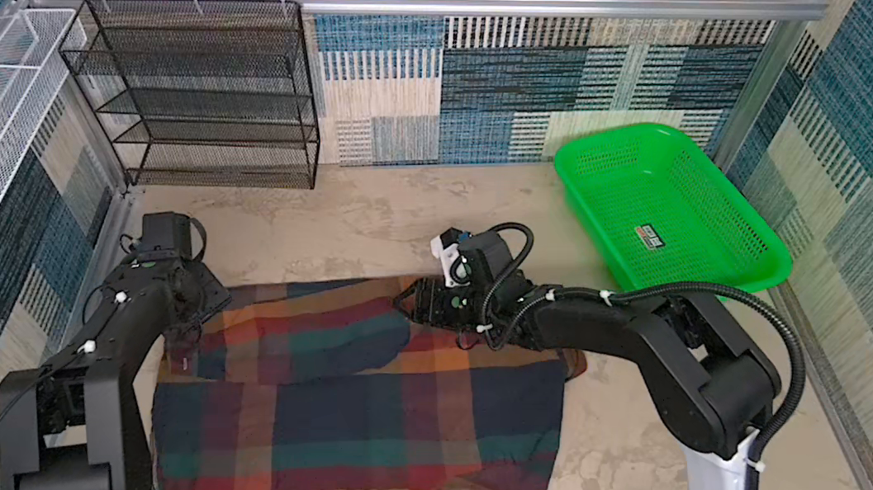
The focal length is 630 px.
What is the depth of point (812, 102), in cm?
99.9
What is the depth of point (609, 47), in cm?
108.1
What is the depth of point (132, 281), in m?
0.655
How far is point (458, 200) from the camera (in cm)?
119.3
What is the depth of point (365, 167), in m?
1.273
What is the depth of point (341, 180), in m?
1.233
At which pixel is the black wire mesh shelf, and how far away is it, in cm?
(185, 91), 112.8 cm
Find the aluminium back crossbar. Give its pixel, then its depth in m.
(810, 2), 0.963 m
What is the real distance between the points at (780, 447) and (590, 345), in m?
0.451
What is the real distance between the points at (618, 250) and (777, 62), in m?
0.443
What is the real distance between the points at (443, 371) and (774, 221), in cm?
66.4
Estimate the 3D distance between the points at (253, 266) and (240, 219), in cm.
12.3
